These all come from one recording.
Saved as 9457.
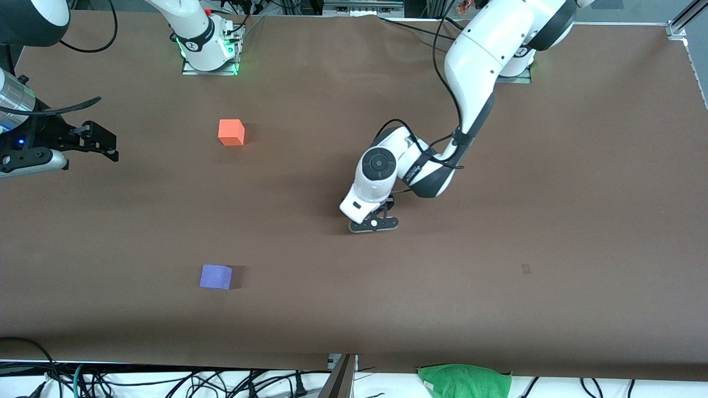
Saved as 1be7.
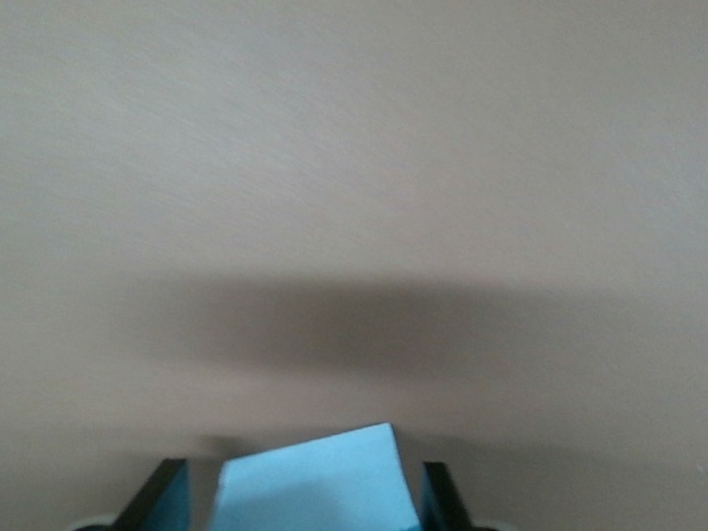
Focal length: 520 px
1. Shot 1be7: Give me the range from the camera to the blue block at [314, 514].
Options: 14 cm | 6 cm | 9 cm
14 cm
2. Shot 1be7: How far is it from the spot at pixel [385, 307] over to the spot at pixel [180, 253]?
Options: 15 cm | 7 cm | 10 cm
7 cm
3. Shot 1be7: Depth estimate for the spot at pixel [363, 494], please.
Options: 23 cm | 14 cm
14 cm
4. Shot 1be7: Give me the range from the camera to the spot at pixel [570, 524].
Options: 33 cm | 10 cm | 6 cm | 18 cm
18 cm
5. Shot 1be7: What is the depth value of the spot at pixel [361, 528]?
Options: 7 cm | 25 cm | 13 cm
13 cm
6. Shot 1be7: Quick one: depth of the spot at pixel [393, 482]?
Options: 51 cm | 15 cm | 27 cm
15 cm
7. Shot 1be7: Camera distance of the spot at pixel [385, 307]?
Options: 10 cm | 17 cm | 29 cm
17 cm
